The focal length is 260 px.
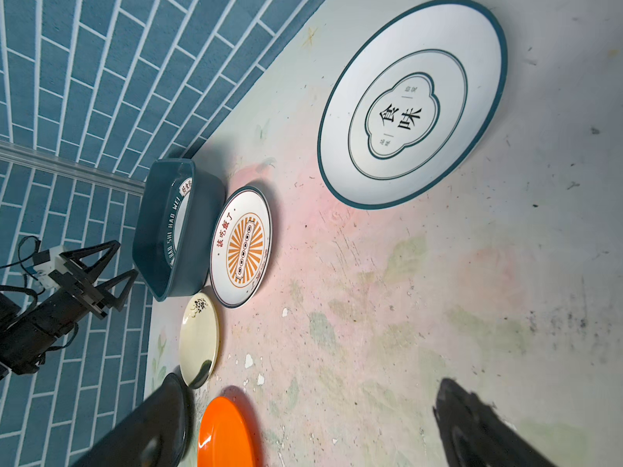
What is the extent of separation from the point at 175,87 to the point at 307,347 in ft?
1.77

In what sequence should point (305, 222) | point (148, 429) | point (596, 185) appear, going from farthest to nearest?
point (305, 222), point (596, 185), point (148, 429)

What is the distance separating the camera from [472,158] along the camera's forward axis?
0.22 metres

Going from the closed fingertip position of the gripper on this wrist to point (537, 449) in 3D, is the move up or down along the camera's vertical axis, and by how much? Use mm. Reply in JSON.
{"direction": "down", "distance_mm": 69}

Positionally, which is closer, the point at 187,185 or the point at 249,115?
the point at 249,115

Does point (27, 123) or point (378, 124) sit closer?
point (378, 124)

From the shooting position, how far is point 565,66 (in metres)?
0.19

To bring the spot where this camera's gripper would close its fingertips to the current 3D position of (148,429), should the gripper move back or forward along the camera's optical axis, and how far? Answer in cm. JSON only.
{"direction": "back", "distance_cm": 1.8}

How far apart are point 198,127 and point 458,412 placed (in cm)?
71.0

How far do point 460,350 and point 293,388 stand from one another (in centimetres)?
18.9

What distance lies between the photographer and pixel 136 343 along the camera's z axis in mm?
717

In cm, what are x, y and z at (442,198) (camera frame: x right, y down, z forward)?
(11.1, -2.7, 22.8)

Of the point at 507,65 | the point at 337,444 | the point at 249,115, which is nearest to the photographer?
the point at 507,65

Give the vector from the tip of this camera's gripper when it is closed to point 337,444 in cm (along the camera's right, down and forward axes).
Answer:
(2.9, 13.8, 15.7)

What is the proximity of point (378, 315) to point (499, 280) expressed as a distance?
0.327 ft

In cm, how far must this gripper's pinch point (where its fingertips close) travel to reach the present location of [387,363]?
16.5

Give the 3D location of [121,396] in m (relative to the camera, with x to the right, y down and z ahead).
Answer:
(-0.503, 0.403, 0.659)

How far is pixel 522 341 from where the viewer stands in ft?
0.57

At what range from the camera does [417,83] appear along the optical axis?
260 millimetres

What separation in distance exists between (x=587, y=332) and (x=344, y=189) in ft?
0.67

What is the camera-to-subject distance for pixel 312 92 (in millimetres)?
380

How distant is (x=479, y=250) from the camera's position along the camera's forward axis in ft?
0.66

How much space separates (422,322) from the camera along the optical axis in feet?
0.72

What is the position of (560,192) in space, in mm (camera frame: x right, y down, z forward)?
(160, -25, 176)

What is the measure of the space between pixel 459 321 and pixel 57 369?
2.783ft

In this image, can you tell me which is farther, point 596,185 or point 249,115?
point 249,115

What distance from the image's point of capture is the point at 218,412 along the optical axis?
37.4 cm
